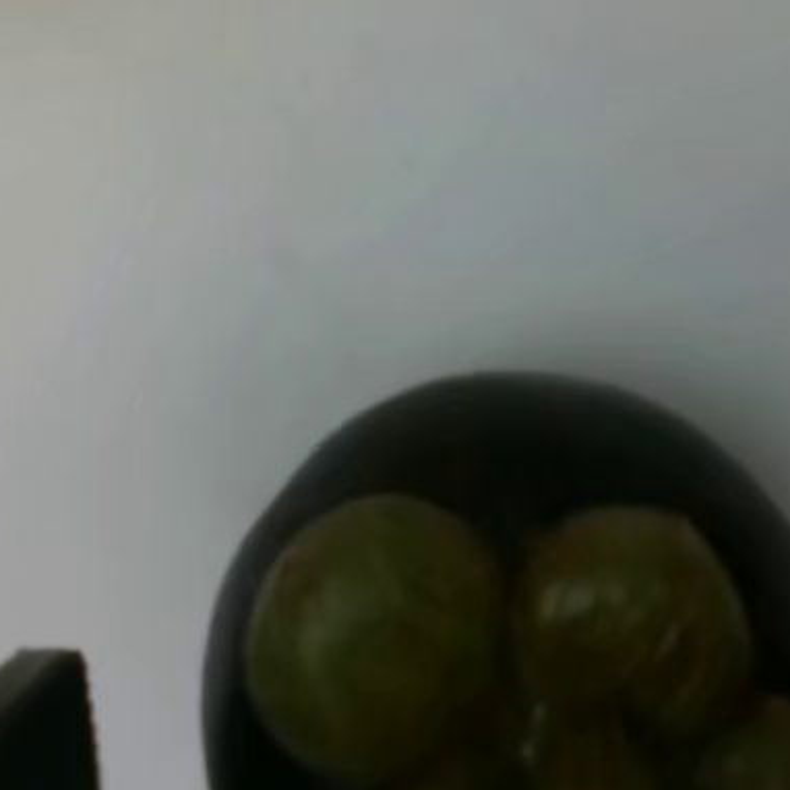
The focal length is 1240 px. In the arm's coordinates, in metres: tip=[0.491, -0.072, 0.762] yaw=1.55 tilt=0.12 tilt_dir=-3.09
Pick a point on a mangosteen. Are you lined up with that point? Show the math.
Mangosteen: at (526, 609)
Going straight down, the gripper lands at: (522, 708)
Gap right in the image ≈ 0.000 m
Gap up in the image ≈ 0.017 m
Image right, in the arm's axes = (cos(yaw), sin(yaw)) = (cos(1.55), sin(1.55)) = (0.021, 1.000)
Image up, in the arm's axes = (-sin(yaw), cos(yaw)) = (-1.000, 0.021)
Move = gap right * image right + gap up * image up = 0.000 * (0.021, 1.000) + 0.017 * (-1.000, 0.021) = (-0.017, 0.000) m
Goal = tip + move = (0.491, -0.072) + (-0.017, 0.000) = (0.474, -0.072) m
Distance to move = sqrt((-0.017)^2 + 0.000^2) = 0.017 m
Lined up (within 0.02 m)? 0.017 < 0.02, so yes
